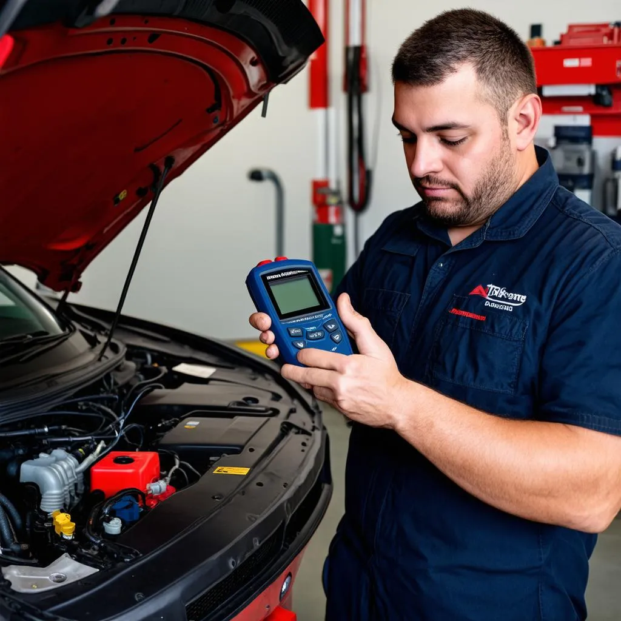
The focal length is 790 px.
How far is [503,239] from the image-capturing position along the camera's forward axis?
4.59 ft

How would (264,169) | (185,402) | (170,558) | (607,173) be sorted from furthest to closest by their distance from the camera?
1. (264,169)
2. (607,173)
3. (185,402)
4. (170,558)

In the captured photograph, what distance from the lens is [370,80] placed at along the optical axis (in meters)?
5.51

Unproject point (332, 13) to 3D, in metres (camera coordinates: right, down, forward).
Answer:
(0.15, -2.09, 5.52)

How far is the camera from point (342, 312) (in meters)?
1.23

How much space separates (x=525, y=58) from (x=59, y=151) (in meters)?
1.00

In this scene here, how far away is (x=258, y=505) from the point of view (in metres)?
1.63

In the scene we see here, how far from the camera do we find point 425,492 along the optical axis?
141 cm

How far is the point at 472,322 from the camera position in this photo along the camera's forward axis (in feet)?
4.51

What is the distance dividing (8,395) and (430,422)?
3.46ft

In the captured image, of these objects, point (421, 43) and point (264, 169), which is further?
point (264, 169)

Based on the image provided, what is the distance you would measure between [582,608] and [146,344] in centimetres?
168

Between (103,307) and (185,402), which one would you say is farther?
(103,307)

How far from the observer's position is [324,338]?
1379 mm

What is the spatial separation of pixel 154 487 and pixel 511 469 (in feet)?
2.68

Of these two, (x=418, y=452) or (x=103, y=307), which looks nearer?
(x=418, y=452)

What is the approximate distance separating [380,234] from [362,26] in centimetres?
412

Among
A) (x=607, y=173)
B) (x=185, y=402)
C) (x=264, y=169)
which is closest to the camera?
(x=185, y=402)

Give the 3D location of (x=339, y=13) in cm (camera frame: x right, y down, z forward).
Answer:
(20, -207, 548)

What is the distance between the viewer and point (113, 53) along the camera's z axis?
1.49m

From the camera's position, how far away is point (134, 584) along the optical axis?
1.32 m

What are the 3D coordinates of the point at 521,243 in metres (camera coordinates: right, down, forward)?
(0.37, -0.12, 1.39)

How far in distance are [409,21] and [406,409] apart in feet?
15.0
